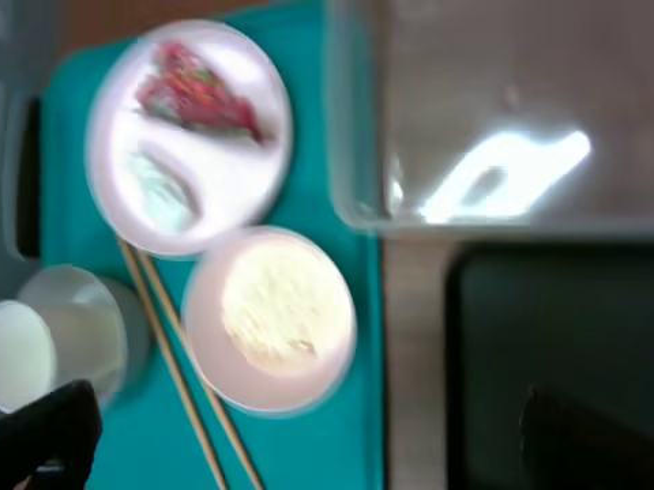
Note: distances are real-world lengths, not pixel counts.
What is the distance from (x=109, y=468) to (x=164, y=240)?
0.207m

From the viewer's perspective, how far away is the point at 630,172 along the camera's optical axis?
27.0cm

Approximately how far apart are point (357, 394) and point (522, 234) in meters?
0.154

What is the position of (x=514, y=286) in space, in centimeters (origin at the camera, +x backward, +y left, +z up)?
(-28.6, -11.9, -2.6)

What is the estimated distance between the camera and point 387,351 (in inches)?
12.17

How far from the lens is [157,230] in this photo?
1.179ft

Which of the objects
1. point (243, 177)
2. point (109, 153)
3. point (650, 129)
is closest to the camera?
point (650, 129)

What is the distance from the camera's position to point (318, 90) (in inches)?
12.96

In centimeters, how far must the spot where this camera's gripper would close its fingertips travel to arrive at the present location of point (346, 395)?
23.2

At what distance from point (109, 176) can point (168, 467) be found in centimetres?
24.9

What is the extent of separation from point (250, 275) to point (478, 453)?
0.192m

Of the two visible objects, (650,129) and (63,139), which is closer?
(650,129)

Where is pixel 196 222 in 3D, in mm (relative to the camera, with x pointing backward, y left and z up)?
(-352, 105, 18)

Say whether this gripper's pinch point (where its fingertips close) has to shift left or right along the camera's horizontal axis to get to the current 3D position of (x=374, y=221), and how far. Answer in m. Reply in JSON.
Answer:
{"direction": "right", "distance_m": 0.037}

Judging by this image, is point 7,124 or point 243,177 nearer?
point 243,177

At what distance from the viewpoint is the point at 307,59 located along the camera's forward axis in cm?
33.2

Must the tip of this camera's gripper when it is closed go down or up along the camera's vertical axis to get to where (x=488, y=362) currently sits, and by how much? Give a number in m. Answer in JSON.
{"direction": "down", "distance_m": 0.041}

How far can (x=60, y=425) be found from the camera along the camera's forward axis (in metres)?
0.079

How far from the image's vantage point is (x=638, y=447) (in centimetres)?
6.7

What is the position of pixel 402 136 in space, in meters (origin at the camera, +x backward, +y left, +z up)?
(-0.311, -0.052, 0.076)

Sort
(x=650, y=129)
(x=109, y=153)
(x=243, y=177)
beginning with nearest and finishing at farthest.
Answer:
(x=650, y=129) → (x=243, y=177) → (x=109, y=153)

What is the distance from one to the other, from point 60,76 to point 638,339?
1.614 ft

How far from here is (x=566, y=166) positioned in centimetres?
28.0

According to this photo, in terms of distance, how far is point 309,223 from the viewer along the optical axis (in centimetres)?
32.8

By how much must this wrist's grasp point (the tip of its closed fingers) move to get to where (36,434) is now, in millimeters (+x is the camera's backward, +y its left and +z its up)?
(23, 45, 2)

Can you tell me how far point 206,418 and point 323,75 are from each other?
11.04 inches

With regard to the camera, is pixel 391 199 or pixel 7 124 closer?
pixel 391 199
